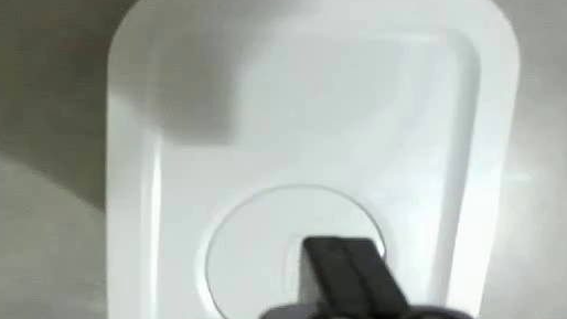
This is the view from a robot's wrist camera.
<question>Give me the range from the camera to pixel (533, 86).
[A] 0.218 metres
[B] 0.391 metres
[C] 0.702 metres
[D] 0.121 metres</question>
<answer>B</answer>
<question>Give me the range from the camera to pixel (306, 41).
[A] 0.211 metres
[B] 0.454 metres</question>
<answer>A</answer>
<question>Give me the range from the camera to pixel (329, 262).
[A] 0.426 metres
[B] 0.256 metres
[C] 0.154 metres
[D] 0.710 metres</question>
<answer>C</answer>
<question>Give me the range from the camera to pixel (170, 131).
[A] 0.117 metres
[B] 0.212 metres
[C] 0.701 metres
[D] 0.385 metres</question>
<answer>B</answer>
<question>Give me the range from the camera to pixel (8, 220).
[A] 0.199 metres
[B] 0.385 metres</question>
<answer>B</answer>
